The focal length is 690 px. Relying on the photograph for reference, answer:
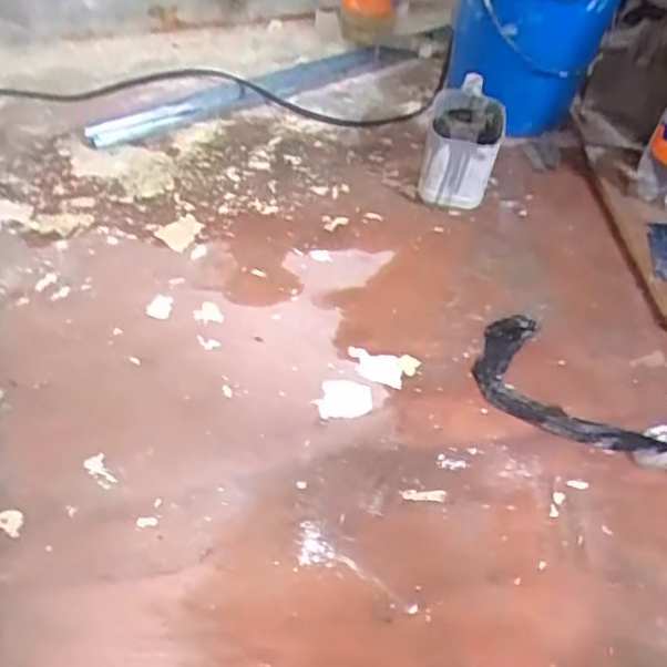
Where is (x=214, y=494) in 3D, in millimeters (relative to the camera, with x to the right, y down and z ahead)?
(-119, 162, 688)

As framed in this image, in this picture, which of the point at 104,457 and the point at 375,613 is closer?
the point at 375,613

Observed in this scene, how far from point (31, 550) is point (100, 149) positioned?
65.1cm

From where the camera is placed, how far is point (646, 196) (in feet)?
3.454

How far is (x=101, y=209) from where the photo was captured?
0.978 meters

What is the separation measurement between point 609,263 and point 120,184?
71.6 cm

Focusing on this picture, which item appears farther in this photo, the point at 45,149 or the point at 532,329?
the point at 45,149

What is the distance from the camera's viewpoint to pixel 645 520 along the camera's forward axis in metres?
0.706

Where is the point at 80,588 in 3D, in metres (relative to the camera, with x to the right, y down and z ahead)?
(-0.226, 0.228, 0.611)

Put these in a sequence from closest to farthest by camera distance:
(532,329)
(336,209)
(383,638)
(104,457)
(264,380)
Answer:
(383,638)
(104,457)
(264,380)
(532,329)
(336,209)

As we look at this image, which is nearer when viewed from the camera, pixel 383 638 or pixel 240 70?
pixel 383 638

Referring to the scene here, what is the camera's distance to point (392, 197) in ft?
3.527

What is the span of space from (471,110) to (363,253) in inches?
12.20

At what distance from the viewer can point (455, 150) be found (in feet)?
3.133

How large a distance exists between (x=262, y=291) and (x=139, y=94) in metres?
0.561

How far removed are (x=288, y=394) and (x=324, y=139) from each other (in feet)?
1.779

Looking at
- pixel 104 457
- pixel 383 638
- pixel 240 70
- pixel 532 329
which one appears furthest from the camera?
pixel 240 70

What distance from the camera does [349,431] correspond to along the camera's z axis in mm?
746

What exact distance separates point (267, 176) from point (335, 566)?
24.49 inches

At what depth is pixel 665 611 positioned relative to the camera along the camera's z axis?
64.5 centimetres

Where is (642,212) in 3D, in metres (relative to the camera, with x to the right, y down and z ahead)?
(0.482, -0.189, 1.071)

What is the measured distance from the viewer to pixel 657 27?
1.261 meters

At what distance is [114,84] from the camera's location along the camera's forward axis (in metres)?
1.222
